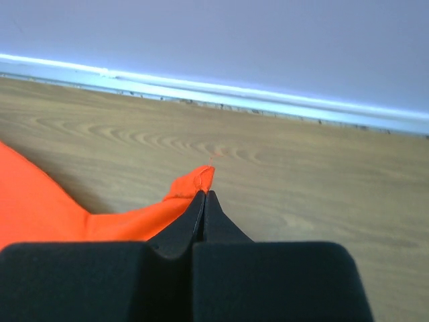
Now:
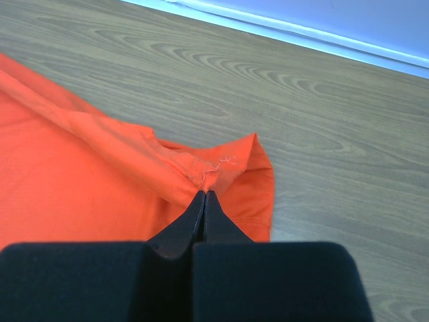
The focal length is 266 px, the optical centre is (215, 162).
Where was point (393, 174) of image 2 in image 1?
hidden
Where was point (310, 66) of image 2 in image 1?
[249, 132]
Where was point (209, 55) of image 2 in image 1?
[145, 132]
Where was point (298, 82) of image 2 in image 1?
[237, 152]
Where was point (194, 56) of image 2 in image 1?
[130, 136]
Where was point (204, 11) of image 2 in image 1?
[144, 83]
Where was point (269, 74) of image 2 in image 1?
[206, 147]
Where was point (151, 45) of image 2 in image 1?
[88, 129]
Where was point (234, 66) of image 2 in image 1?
[171, 142]
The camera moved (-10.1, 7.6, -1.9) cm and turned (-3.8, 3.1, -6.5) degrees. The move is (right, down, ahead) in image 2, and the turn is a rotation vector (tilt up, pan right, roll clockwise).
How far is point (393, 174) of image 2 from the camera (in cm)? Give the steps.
In image 1: hidden, so can't triangulate
Estimated depth: about 31.6 cm
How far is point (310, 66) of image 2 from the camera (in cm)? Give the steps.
In image 1: (249, 132)
Lens distortion: small
Without the rotation = (249, 132) rotated by (3.8, -3.1, 6.5) degrees = (239, 117)
Parallax in x = 239 - 310 = -71 px
Pixels from centre = 239 - 215 = 24 px
Depth = (focal length * move right - pixels from centre * move ahead) / parallax = (266 * (-10.1) - 24 * (-1.9)) / (-71) = (-2686.6 - (-45.6)) / (-71) = -2641 / (-71) = 37.2 cm
